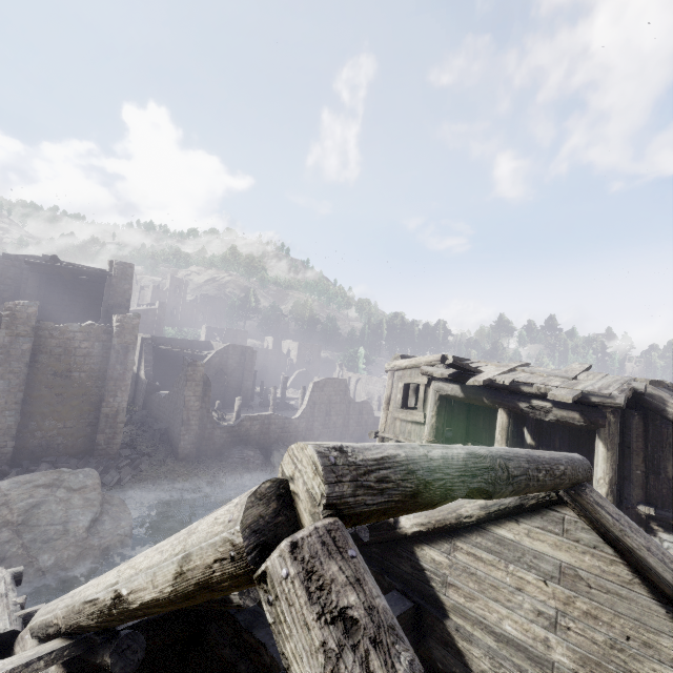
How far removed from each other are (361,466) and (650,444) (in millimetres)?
10580

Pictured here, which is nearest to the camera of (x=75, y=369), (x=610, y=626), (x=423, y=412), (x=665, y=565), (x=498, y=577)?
(x=665, y=565)

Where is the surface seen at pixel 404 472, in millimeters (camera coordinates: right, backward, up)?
(415, -2061, -834)

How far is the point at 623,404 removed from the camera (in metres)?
7.29

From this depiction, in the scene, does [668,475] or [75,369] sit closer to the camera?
[668,475]

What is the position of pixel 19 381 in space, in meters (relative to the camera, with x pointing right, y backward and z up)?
(-17.22, -18.28, -2.43)

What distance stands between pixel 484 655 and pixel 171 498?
20.2m

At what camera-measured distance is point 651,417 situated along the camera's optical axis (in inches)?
341

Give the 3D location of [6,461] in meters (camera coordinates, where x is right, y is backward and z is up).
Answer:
(-17.70, -18.06, -6.69)

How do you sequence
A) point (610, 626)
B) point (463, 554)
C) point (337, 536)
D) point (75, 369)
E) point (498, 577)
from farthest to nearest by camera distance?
point (75, 369)
point (463, 554)
point (498, 577)
point (610, 626)
point (337, 536)

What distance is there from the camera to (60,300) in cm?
2683

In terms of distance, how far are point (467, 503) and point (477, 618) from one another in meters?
1.59

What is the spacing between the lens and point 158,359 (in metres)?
41.3

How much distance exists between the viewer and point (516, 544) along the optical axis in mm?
4914

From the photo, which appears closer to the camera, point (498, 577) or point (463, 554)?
point (498, 577)

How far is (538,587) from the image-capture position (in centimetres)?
463

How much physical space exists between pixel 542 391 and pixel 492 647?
5.43m

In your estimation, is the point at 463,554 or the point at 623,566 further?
the point at 463,554

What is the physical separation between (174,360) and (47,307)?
1720 centimetres

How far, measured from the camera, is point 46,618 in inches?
142

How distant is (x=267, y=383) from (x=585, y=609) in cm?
6109

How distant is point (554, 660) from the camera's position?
14.3ft

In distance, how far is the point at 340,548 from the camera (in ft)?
4.79
